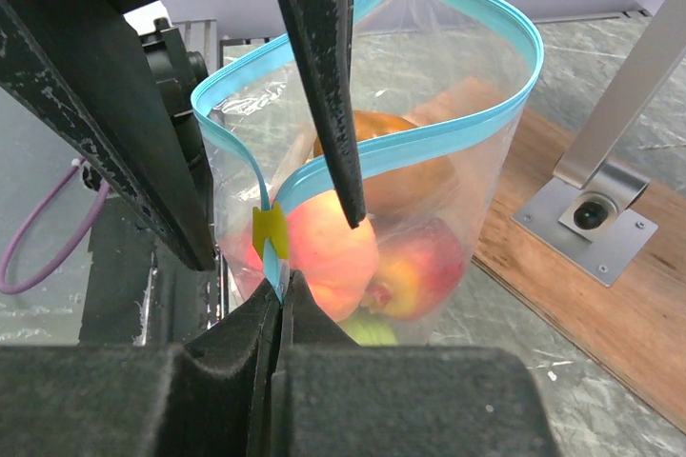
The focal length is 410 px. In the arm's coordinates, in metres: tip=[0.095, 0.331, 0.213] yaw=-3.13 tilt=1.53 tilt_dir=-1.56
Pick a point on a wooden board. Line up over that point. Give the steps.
Wooden board: pixel (629, 321)
Spot straight below the gripper: (286, 278)
Offset right in the picture ≈ 0.277 m
Offset up in the picture ≈ 0.071 m, after correcting for the viewing angle (in raw pixels, the point is below the landing spot)
Picture right, in the arm's axes = (cos(yaw), sin(yaw)) = (cos(-3.13), sin(-3.13)) = (-1.000, -0.012)
Picture up, in the arm's axes = (-sin(yaw), cos(yaw)) = (0.012, -1.000)
Move = offset right · picture right + offset up · picture up = 0.277 · (-1.000, -0.012) + 0.071 · (0.012, -1.000) = (-0.276, -0.074) m
New position = tip + move = (0.095, 0.331) + (-0.276, -0.074) = (-0.181, 0.257) m
Length of the move = √((-0.276)² + (-0.074)²) = 0.286 m
Lined up to begin with (within 0.02 m)? 0.286 ≥ 0.02, so no
